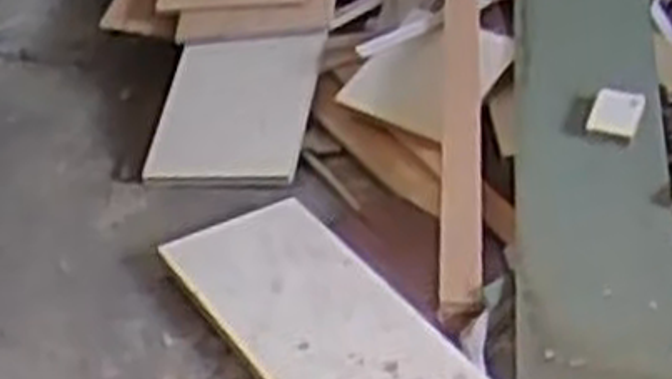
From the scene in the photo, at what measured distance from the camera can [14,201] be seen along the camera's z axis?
1.515 metres

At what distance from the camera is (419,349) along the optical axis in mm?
1197

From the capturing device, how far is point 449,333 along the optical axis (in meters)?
1.225

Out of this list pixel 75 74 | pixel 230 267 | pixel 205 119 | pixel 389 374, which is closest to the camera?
pixel 389 374

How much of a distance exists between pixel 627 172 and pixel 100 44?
72.5 cm

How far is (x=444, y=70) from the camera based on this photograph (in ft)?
4.866

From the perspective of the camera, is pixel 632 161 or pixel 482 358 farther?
pixel 632 161

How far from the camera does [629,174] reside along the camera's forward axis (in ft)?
4.435

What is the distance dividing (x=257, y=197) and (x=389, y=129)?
0.169 meters

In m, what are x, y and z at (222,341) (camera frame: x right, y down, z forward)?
(-0.111, 0.148, 1.287)

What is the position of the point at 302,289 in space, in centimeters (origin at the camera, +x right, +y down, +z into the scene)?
(-3.2, 9.7, 127.9)

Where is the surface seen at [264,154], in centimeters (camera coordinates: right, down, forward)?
(-8.3, -4.0, 153.3)

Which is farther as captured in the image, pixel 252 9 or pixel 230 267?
pixel 252 9

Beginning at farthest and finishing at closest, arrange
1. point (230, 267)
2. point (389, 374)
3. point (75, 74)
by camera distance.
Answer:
point (75, 74), point (230, 267), point (389, 374)

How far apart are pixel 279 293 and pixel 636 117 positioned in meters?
0.416

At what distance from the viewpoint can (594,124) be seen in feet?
4.545

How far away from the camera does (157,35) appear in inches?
67.64

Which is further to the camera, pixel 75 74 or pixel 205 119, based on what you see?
pixel 75 74

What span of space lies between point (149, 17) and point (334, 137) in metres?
0.332

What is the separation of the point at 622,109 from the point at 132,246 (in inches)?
21.22

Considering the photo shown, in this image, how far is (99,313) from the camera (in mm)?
1328

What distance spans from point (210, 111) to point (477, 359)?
1.632 ft

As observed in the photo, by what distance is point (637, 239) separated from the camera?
4.208 feet
